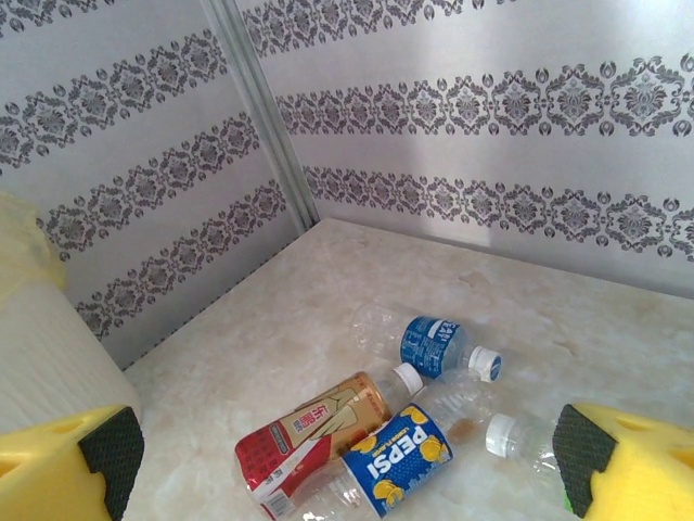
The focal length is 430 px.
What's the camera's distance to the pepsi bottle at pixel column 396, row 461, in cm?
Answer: 33.4
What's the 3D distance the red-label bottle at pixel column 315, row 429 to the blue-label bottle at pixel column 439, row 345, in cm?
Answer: 14.1
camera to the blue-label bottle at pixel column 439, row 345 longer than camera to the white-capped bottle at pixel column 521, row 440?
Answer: yes
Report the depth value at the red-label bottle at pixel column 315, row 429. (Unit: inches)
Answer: 14.6
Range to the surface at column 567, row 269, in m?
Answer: 0.535
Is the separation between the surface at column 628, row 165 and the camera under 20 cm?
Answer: no
